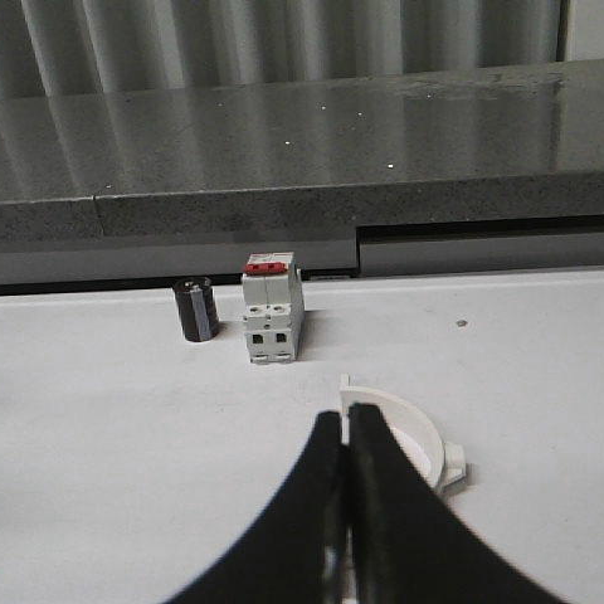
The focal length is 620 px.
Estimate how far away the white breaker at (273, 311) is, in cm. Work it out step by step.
Real size ≈ 8.2 cm
Edge pixels: (270, 253), (277, 361)
Apparent size = √((277 − 270)² + (361 − 253)²) = 108 px
Distance = focal length × real size ÷ apparent size = 620 × 8.2 ÷ 108 = 47.1 cm
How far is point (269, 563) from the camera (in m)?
0.068
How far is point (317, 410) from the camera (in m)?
0.414
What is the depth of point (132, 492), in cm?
36.1
